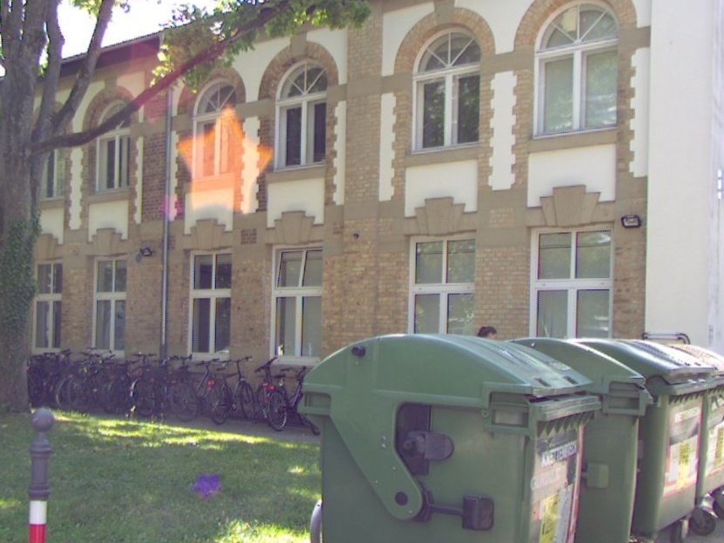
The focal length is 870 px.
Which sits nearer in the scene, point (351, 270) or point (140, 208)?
point (351, 270)

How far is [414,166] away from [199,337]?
7.29m

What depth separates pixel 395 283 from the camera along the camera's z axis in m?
15.7

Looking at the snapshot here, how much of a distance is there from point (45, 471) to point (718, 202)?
1034 centimetres

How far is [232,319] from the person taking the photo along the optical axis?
1721 centimetres

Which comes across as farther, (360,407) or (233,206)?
(233,206)

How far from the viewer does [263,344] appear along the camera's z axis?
16.9m

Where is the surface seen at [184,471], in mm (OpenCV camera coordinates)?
(-1593, 1749, 7677)

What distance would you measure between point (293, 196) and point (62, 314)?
666 centimetres

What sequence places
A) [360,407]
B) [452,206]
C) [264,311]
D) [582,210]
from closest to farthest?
[360,407] < [582,210] < [452,206] < [264,311]

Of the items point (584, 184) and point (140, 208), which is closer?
point (584, 184)

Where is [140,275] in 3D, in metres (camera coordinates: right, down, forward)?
(-4.77, 0.06, 18.36)

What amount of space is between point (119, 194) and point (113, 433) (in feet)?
30.7

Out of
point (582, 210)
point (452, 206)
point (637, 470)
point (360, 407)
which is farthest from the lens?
point (452, 206)

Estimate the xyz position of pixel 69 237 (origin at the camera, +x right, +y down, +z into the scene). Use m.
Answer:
(-6.80, -0.82, 19.59)

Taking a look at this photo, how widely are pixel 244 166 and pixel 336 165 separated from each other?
208 centimetres

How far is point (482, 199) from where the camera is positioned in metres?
15.0

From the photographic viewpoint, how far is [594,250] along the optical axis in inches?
589

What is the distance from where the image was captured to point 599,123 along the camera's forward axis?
47.8ft

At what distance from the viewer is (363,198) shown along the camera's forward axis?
15955mm

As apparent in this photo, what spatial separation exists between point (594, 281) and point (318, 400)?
36.5 ft

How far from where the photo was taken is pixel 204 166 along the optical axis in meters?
18.7

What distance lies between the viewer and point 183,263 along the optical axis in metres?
17.9
